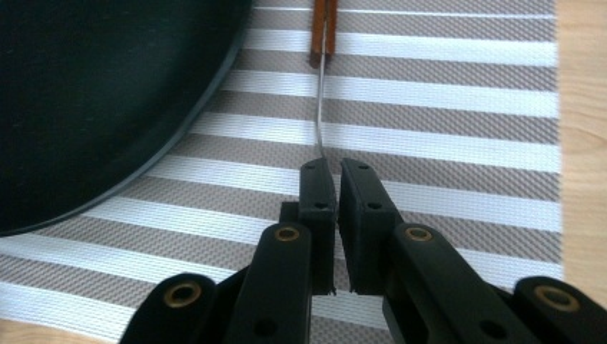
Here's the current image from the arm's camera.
Question: How far is the point at x=314, y=300 from where the picture was taken? Use a full sentence.
Answer: The photo places the point at x=314, y=300 at a depth of 122 mm.

Question: Estimate the distance between the camera and the black plate at x=92, y=92. Use a full sentence.
Answer: The estimated depth of the black plate at x=92, y=92 from the camera is 149 mm.

Question: Give me the range from the camera to the striped placemat at x=443, y=144. Use a full sentence.
Answer: By my estimate, the striped placemat at x=443, y=144 is 128 mm from the camera.

